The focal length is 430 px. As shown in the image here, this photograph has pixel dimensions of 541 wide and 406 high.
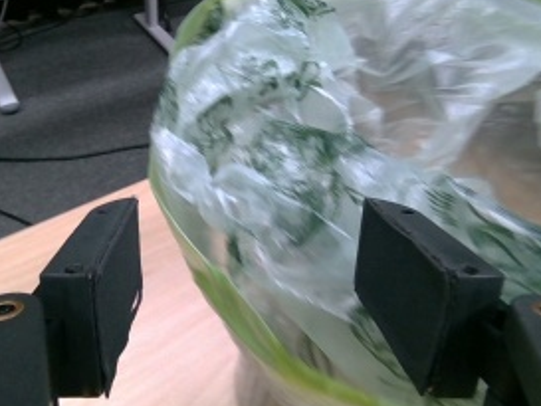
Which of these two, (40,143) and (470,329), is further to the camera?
(40,143)

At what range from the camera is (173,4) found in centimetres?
225.0

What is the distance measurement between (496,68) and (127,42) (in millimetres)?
1995

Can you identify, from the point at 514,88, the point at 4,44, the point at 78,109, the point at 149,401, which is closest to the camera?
the point at 514,88

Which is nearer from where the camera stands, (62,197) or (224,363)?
(224,363)

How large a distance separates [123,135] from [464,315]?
154.8 centimetres

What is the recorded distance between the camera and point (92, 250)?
0.08m

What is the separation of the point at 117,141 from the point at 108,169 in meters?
0.14

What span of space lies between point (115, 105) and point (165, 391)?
1.46 metres

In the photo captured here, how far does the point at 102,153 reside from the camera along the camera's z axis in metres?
1.41

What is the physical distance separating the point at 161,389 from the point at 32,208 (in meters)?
1.07

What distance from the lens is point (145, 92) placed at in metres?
1.69

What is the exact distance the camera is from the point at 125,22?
204.9 centimetres

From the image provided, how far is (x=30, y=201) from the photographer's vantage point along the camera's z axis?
122.6 centimetres

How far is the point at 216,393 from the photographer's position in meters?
0.34

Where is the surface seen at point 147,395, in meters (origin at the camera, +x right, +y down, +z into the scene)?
(-0.099, 0.155, 0.333)

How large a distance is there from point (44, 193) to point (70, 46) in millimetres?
915

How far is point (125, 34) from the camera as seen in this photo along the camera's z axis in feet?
6.47

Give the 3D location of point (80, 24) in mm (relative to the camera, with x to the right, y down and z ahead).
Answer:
(-914, -861, 1977)

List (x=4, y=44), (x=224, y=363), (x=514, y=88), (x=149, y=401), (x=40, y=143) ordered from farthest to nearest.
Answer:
(x=4, y=44) > (x=40, y=143) > (x=224, y=363) > (x=149, y=401) > (x=514, y=88)

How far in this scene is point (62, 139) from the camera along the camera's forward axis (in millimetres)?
1429

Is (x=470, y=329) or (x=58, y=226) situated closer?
(x=470, y=329)

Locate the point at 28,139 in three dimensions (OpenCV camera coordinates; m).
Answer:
(-0.838, -0.222, 1.400)
